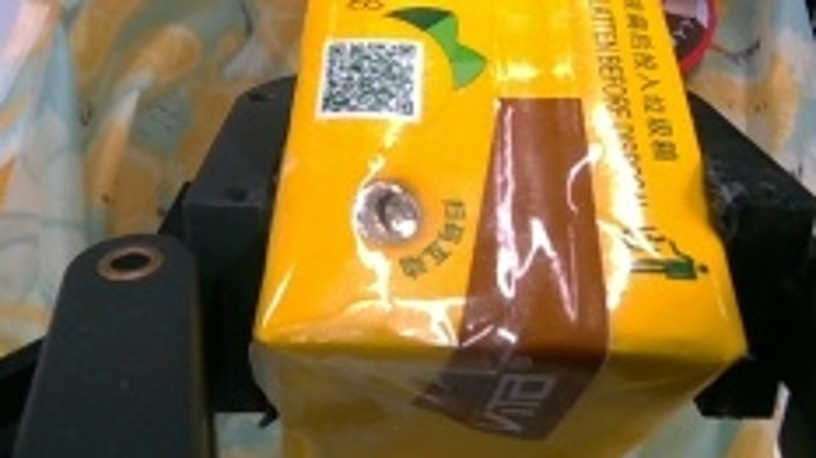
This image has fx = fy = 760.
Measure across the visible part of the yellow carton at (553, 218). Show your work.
Real size ≈ 4.2 cm
Edge pixels: (282, 195), (711, 232)
Size in the image = √((711 - 282)² + (232 - 195)²) = 431 px
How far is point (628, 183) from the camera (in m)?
0.076
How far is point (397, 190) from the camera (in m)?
0.073
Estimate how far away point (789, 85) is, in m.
0.181
